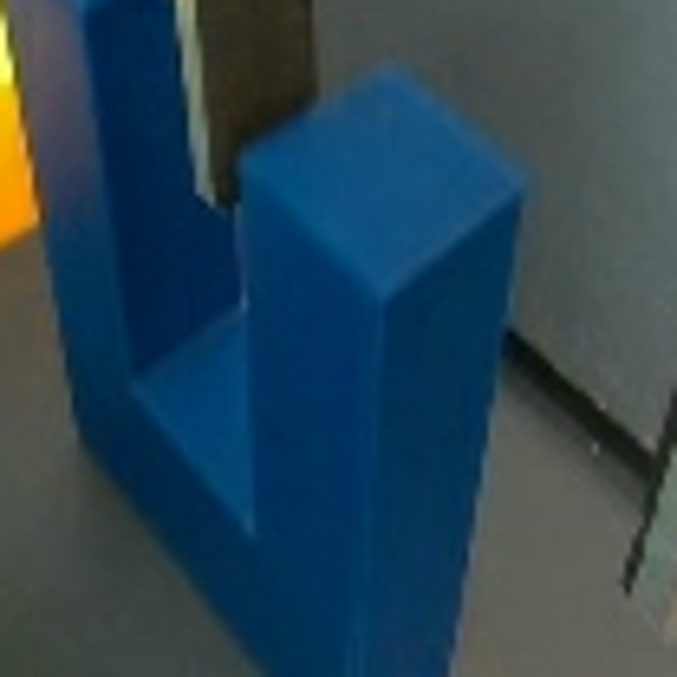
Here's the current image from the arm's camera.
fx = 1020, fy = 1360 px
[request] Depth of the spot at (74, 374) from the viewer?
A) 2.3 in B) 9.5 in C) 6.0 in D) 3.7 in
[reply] B
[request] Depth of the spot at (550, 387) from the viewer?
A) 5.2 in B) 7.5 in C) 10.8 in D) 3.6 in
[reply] C
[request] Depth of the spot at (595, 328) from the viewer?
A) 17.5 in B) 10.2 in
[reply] B
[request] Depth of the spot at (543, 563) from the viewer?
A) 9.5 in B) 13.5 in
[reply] A
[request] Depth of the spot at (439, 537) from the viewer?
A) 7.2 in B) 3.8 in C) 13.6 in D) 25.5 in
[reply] A
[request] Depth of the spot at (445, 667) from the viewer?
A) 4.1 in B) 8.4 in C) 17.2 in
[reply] B
